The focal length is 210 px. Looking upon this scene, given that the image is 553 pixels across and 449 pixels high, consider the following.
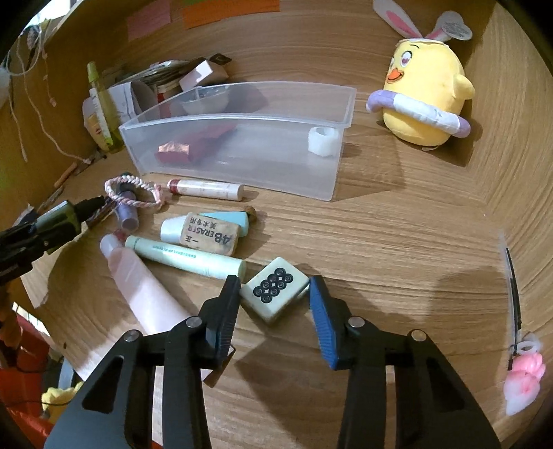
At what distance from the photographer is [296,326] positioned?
4.41 inches

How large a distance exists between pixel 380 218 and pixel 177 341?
166 mm

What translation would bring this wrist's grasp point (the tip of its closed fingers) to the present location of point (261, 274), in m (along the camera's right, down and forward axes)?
(-0.008, -0.011, -0.011)

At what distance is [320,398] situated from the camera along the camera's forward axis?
8.2 cm

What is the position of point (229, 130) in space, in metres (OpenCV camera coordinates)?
(-0.035, -0.080, 0.157)

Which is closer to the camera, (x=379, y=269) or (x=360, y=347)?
(x=360, y=347)

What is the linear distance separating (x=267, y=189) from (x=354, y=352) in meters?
0.16

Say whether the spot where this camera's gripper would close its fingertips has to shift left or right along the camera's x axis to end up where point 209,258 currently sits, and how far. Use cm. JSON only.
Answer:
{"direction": "left", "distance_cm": 4.1}

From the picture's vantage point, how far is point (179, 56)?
32.2cm

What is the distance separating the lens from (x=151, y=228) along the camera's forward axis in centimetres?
17.5

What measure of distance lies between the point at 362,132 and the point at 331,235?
0.718ft

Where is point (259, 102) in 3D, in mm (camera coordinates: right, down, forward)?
(-20, -187, 274)

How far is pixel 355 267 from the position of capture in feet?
0.44

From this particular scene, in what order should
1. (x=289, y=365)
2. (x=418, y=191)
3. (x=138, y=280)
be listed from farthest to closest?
(x=418, y=191)
(x=138, y=280)
(x=289, y=365)

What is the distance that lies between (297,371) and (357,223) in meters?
0.12

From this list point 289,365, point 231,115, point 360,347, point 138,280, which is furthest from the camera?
point 231,115

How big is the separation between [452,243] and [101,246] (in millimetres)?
305

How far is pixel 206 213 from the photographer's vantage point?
0.545 ft

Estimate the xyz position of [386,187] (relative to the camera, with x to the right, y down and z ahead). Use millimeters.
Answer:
(114, -43, 189)

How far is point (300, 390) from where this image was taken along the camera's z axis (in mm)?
87

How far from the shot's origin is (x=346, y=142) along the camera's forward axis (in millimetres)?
256

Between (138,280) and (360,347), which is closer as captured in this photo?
(360,347)

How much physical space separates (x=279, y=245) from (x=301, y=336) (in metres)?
0.07

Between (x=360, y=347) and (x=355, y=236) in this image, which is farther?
(x=355, y=236)

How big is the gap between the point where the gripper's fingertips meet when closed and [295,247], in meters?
0.04

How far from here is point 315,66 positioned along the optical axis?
30.3cm

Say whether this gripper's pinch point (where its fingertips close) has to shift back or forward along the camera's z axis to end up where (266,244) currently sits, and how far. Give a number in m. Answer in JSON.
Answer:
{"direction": "forward", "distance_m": 0.025}
